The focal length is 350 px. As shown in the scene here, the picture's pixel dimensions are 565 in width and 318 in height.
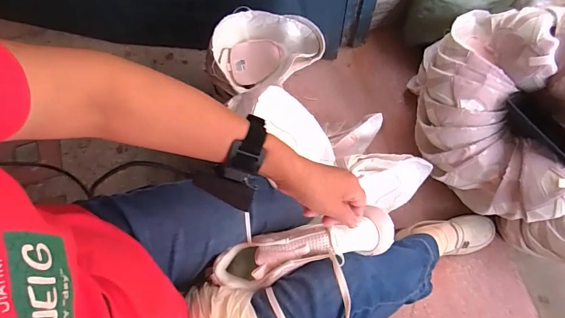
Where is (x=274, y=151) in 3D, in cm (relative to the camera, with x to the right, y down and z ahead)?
(-0.8, -0.7, 35.4)

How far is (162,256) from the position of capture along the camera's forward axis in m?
0.45

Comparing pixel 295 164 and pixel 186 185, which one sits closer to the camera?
pixel 295 164

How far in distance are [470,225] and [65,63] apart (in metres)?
0.82

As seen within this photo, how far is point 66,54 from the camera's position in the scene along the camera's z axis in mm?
269

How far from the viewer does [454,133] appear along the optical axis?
73.0 centimetres

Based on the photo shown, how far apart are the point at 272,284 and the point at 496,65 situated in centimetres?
60.8

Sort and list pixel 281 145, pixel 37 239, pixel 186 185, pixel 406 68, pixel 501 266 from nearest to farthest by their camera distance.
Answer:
1. pixel 37 239
2. pixel 281 145
3. pixel 186 185
4. pixel 501 266
5. pixel 406 68

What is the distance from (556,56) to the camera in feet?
2.06

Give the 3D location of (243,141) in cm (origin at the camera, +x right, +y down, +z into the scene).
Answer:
(-3.8, -1.7, 34.2)

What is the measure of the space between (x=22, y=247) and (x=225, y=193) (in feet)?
0.65

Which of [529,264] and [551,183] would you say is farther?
[529,264]

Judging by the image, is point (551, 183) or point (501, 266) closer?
point (551, 183)

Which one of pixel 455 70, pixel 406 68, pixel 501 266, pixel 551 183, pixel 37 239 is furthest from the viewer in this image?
pixel 406 68

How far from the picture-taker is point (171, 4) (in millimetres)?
813

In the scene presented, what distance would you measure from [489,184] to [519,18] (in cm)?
33.0

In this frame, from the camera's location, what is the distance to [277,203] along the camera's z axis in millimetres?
486

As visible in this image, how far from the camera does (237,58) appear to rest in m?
0.73

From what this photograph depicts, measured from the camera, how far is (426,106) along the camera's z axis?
0.76 metres

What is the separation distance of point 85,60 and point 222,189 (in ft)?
0.58

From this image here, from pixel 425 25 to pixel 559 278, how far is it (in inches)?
26.58

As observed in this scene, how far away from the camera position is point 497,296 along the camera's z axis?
81.2 cm

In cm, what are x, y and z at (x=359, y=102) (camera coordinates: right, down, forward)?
(22.1, -16.1, 100.2)
